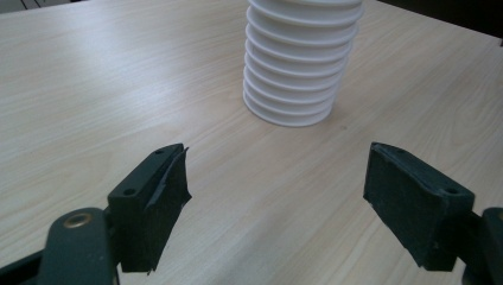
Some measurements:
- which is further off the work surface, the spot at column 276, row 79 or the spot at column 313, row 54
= spot at column 313, row 54
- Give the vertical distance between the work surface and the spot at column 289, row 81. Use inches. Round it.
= 2
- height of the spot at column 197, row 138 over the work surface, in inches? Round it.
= 0
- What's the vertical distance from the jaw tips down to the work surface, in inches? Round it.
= 3
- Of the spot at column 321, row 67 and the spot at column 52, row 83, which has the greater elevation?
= spot at column 321, row 67
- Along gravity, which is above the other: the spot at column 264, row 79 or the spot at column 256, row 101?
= spot at column 264, row 79
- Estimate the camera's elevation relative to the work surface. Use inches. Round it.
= 6
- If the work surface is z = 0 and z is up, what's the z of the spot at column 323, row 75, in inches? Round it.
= 2
